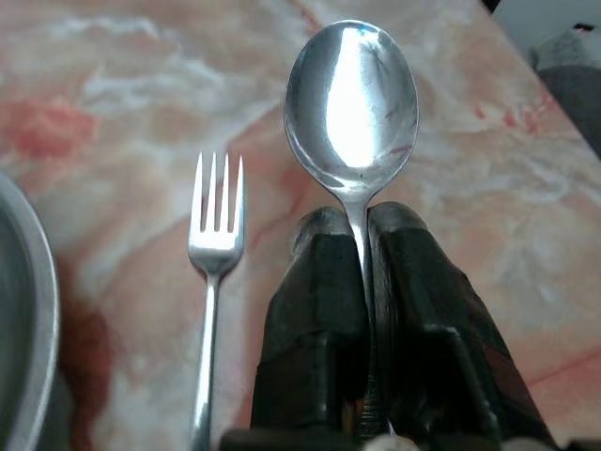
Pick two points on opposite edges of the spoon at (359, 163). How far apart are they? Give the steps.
Physical size ≈ 3.4 cm
Opposite edges: (290, 145), (398, 173)
Size in the image = √((398 − 290)² + (173 − 145)²) = 112 px
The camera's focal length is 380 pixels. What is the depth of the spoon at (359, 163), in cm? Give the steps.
Depth = focal length × physical size / size in the image = 380 × 3.4 / 112 = 11.5 cm
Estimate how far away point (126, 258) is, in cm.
15.1
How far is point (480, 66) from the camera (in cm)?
30.2
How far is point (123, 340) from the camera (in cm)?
13.3
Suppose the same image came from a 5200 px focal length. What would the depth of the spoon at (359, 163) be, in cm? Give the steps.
Depth = focal length × physical size / size in the image = 5200 × 3.4 / 112 = 157.9 cm
